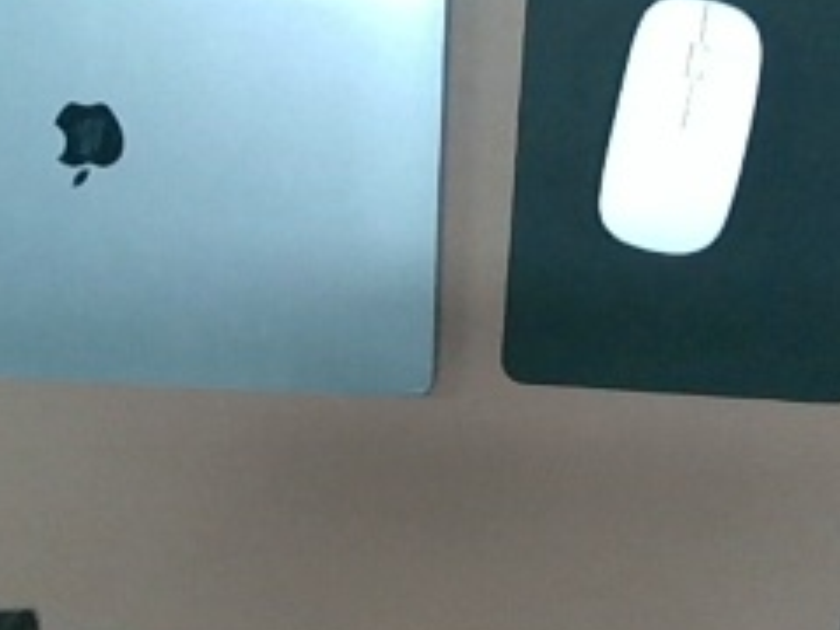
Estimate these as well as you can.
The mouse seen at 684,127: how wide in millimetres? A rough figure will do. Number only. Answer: 59
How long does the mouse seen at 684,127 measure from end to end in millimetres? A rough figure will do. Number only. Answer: 112
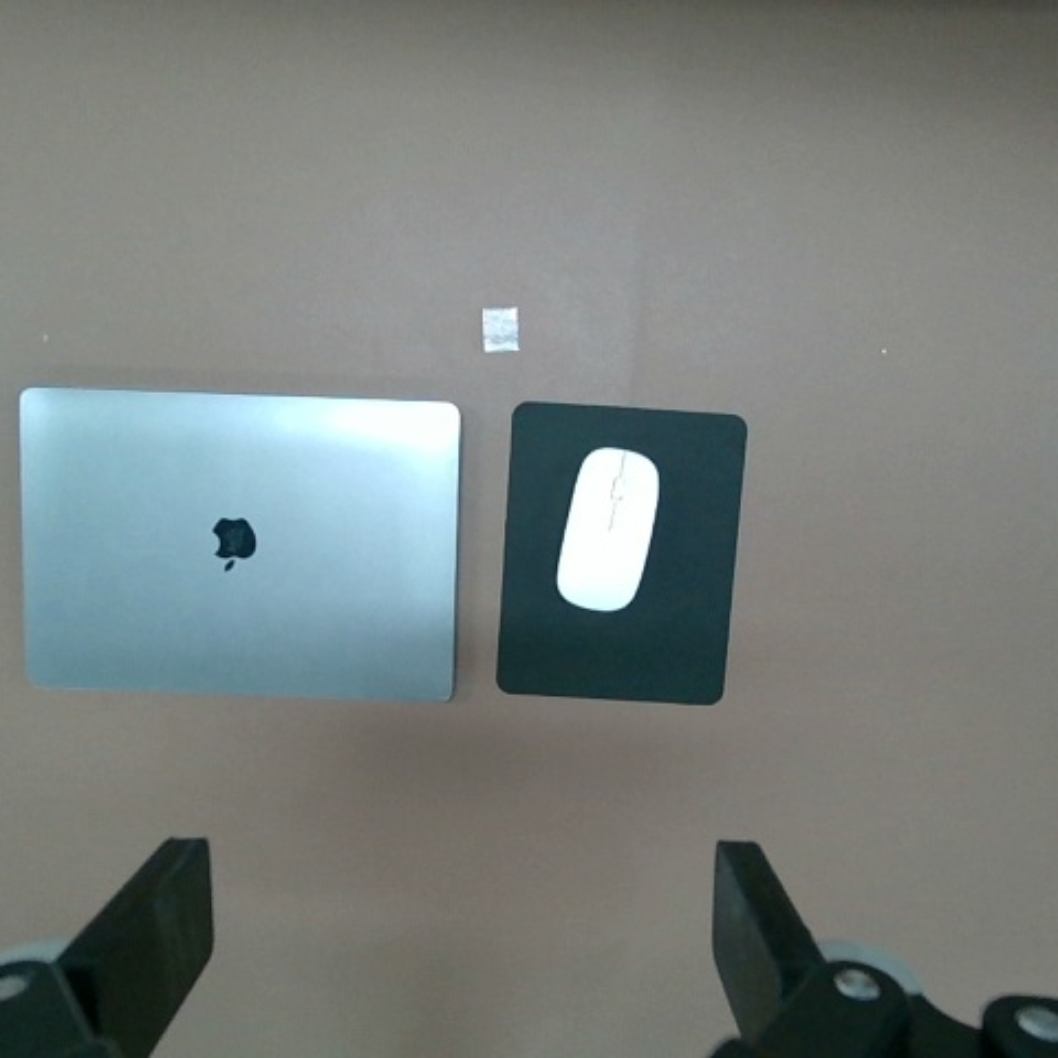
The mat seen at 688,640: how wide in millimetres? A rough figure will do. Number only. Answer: 162
